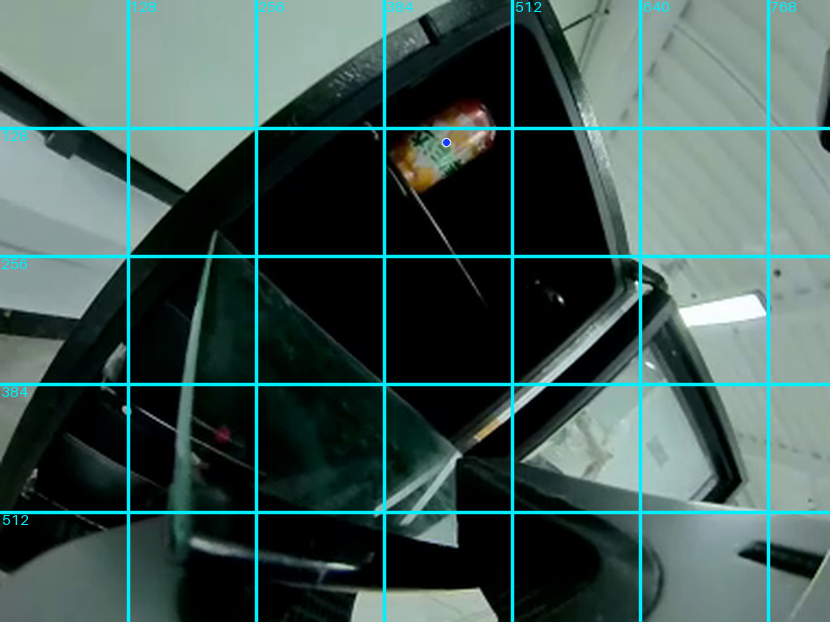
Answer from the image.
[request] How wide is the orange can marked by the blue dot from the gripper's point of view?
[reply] ~0.050 m
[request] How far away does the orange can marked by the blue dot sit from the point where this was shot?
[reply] ~0.281 m
